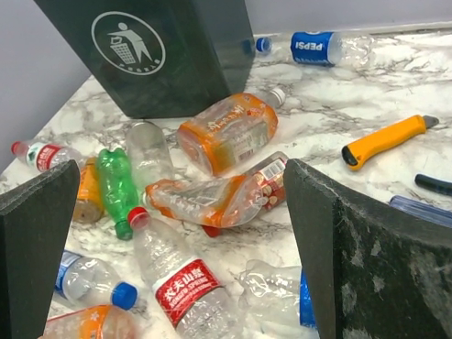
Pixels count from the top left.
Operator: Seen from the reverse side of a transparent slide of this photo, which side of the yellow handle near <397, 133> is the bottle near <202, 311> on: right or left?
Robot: right
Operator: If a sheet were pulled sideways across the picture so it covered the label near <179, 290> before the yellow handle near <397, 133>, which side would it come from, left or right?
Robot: left
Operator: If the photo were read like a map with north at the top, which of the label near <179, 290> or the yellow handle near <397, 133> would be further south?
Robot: the label
